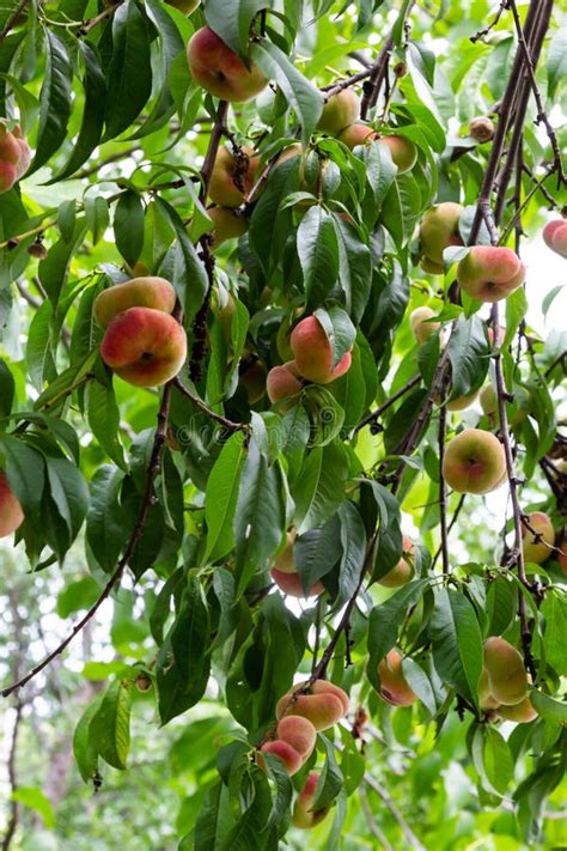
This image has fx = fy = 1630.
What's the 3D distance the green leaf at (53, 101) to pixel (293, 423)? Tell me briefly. 0.31 m or so.
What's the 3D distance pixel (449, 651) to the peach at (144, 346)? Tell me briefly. 0.35 m or so.
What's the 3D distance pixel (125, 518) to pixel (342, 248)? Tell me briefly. 0.29 m or so.
